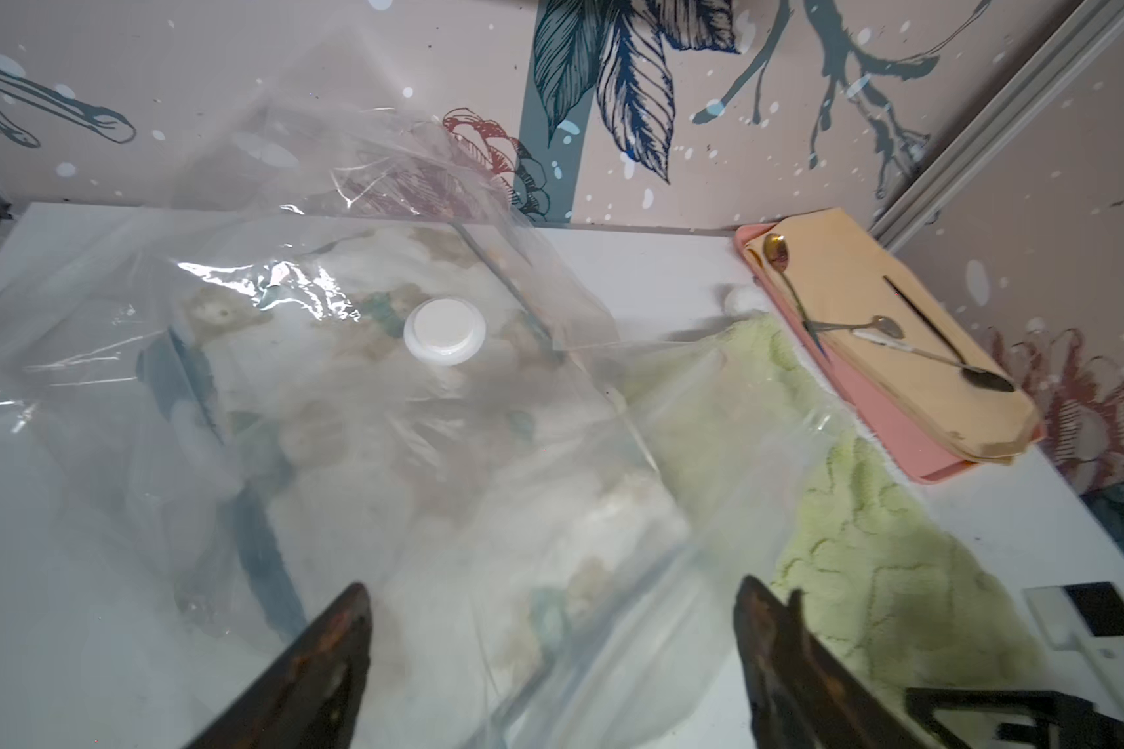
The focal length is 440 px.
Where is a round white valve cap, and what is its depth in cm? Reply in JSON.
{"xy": [444, 332], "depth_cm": 32.2}
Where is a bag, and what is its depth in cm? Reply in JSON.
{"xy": [398, 454], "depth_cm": 26.4}
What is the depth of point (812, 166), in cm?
67.3
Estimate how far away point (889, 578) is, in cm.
37.3
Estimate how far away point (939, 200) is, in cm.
70.0
